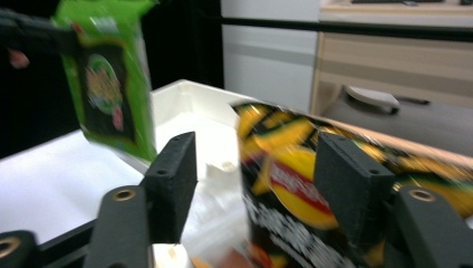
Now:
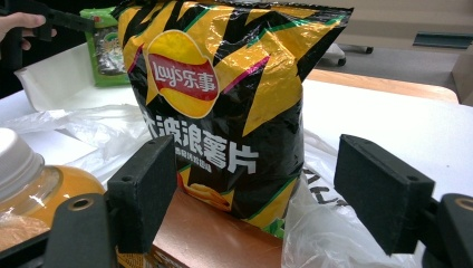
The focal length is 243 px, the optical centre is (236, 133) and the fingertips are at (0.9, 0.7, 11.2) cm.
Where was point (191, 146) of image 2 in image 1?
[294, 244]
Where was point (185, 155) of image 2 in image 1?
[284, 248]
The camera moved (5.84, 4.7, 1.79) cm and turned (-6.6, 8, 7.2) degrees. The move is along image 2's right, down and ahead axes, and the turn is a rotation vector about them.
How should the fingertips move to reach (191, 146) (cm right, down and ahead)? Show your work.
In image 1: (294, 244)
Lens distortion: small
With the camera's turn undone = (294, 244) rotated by (6.6, -8, -7.2) degrees = (268, 204)
Parallax in x = 268 - 191 = 77 px
Pixels from centre = 268 - 236 = 32 px
Depth = (focal length × move right - pixels from centre × move ahead) / parallax = (243 × 5.84 - 32 × 1.79) / 77 = (1419.12 - 57.28) / 77 = 1361.84 / 77 = 17.7 cm
Right of the camera = (x - centre x) × depth / focal length = (191 - 236) × 17.7 / 243 = -3.3 cm
Down from the camera = (y - centre y) × depth / focal length = (146 - 133) × 17.7 / 243 = 0.9 cm
Offset = (right, down, depth) - fingertips = (-3.3, 0.9, 17.7) - (0.9, 0.7, 11.2) = (-4.2, 0.2, 6.5) cm
Between the fingers? no
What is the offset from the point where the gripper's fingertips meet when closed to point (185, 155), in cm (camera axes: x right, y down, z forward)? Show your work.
In image 1: (284, 248)
Lens distortion: small
With the camera's turn undone = (284, 248) rotated by (6.6, -8, -7.2) degrees = (260, 209)
Parallax in x = 260 - 185 = 75 px
Pixels from centre = 260 - 236 = 24 px
Depth = (focal length × move right - pixels from centre × move ahead) / parallax = (243 × 5.84 - 24 × 1.79) / 75 = (1419.12 - 42.96) / 75 = 1376.16 / 75 = 18.3 cm
Right of the camera = (x - centre x) × depth / focal length = (185 - 236) × 18.3 / 243 = -3.8 cm
Down from the camera = (y - centre y) × depth / focal length = (155 - 133) × 18.3 / 243 = 1.7 cm
Offset = (right, down, depth) - fingertips = (-3.8, 1.7, 18.3) - (0.9, 0.7, 11.2) = (-4.7, 1.0, 7.1) cm
Between the fingers? no
